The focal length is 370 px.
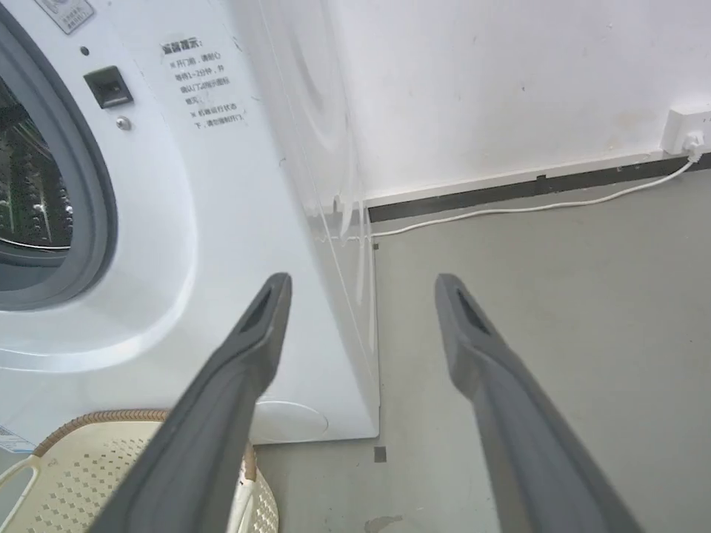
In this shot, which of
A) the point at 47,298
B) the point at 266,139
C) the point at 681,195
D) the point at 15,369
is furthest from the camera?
the point at 681,195

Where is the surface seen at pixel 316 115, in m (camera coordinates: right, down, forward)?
(-0.039, -0.149, 0.356)

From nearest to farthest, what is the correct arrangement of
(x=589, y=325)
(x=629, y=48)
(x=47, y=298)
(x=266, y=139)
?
(x=266, y=139) < (x=47, y=298) < (x=589, y=325) < (x=629, y=48)

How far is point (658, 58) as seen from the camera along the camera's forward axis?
64.5 cm

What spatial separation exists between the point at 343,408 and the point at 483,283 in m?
0.380

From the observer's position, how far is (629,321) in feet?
1.836

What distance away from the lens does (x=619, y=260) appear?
2.139 feet

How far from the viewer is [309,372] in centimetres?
37.4

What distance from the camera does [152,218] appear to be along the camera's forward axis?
278 millimetres

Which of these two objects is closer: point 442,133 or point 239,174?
point 239,174

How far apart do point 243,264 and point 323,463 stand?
0.346m

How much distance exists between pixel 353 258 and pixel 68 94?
0.324 metres

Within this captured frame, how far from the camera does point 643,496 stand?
1.299 feet

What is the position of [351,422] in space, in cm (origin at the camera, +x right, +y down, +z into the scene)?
(-0.6, 19.2, 44.9)

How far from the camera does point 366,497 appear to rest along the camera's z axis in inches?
17.82

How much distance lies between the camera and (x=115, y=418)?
0.428m

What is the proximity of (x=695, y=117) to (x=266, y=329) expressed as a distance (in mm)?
978

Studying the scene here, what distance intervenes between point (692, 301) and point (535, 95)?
17.61 inches

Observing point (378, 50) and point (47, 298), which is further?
point (378, 50)

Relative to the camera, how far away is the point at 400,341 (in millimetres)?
621

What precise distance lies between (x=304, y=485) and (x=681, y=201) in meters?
0.882

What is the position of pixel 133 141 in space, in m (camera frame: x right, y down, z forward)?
(-0.149, -0.084, 0.237)

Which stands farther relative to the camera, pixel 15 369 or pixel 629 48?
pixel 629 48
